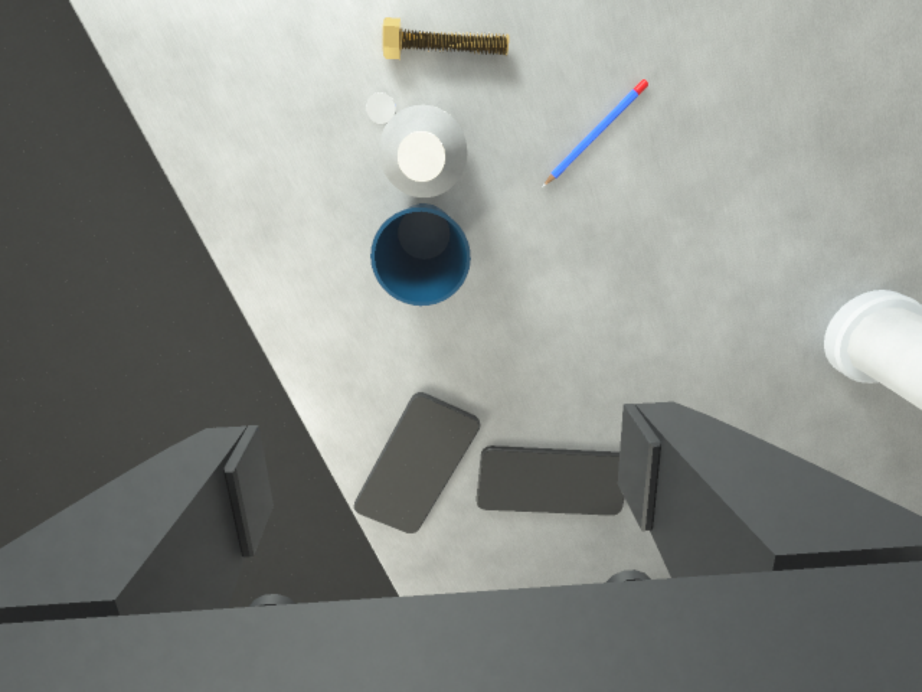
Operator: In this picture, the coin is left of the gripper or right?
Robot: Left
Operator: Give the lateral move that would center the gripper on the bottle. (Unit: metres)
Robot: Left: 0.005 metres
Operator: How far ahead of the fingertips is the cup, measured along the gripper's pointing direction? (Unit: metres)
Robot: Approximately 0.435 metres
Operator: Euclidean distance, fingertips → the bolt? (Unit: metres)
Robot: Approximately 0.435 metres
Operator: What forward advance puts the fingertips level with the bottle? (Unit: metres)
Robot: Approximately 0.297 metres
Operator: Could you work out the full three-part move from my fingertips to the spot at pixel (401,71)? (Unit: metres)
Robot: Left: 0.022 metres; up: 0.089 metres; forward: 0.439 metres
